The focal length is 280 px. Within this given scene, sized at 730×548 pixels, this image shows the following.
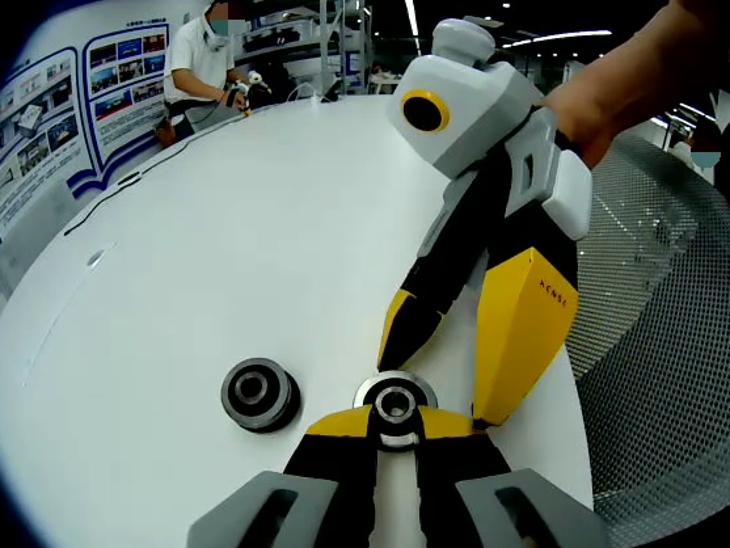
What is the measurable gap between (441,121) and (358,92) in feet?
11.630

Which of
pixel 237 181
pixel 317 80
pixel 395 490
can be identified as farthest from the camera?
pixel 317 80

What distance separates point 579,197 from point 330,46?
118.01 inches

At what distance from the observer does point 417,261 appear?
0.544ft

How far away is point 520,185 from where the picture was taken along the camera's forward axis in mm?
89

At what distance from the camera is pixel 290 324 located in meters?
0.187

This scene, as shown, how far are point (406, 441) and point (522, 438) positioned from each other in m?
0.069

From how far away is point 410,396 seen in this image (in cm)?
12.3

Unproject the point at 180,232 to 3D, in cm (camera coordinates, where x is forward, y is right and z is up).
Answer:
(30.0, -24.2, 5.4)

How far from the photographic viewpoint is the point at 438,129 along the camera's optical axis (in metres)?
0.130

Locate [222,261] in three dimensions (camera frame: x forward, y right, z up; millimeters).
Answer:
(247, -141, 13)

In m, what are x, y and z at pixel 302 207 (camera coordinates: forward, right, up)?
(0.314, -0.074, 0.077)

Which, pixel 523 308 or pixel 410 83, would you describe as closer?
pixel 523 308

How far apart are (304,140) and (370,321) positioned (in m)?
0.523

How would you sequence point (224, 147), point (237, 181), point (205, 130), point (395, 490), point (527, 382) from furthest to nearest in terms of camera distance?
point (205, 130)
point (224, 147)
point (237, 181)
point (395, 490)
point (527, 382)

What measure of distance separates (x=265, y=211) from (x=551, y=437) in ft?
1.140

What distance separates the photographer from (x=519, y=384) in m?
0.063

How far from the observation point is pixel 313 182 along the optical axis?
36.7 cm

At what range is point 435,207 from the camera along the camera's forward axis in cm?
29.9

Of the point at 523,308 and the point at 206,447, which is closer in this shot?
the point at 523,308

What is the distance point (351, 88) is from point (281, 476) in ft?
11.988

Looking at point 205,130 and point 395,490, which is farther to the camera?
point 205,130

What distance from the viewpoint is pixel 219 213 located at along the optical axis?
0.326 m
